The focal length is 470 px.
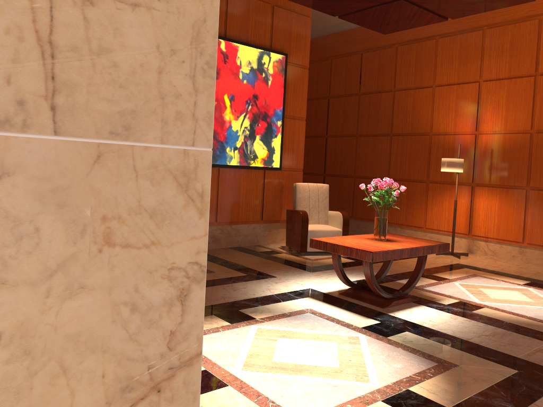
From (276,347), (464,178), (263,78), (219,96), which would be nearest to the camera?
(276,347)

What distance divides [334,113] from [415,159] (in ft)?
7.09

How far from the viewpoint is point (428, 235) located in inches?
312

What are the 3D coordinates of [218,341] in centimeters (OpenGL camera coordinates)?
(-35, -104, -310)

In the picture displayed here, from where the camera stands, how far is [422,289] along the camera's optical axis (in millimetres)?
4835

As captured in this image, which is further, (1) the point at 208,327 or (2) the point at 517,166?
(2) the point at 517,166

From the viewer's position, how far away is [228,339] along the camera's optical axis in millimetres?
3149

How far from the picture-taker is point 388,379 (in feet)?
8.76

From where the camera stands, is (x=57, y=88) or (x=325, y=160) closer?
(x=57, y=88)

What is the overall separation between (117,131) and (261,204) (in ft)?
20.5

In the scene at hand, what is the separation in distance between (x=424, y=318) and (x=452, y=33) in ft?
17.8

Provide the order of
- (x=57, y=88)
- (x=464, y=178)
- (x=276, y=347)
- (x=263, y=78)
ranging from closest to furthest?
(x=57, y=88)
(x=276, y=347)
(x=263, y=78)
(x=464, y=178)

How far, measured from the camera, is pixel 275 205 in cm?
711

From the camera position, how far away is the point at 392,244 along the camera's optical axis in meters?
4.21

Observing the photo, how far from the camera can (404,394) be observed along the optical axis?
250cm

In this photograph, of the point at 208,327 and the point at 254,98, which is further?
the point at 254,98

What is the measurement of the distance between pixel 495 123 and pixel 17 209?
7.45 m

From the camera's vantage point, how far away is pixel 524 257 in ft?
22.1

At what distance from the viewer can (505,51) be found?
6942 mm

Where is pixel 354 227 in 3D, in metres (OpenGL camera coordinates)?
(1.62, -0.83, -9.17)

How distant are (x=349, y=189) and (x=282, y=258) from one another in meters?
3.54

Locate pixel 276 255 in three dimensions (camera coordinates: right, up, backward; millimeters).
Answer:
(60, -942, -6234)

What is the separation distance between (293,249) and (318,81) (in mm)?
4516
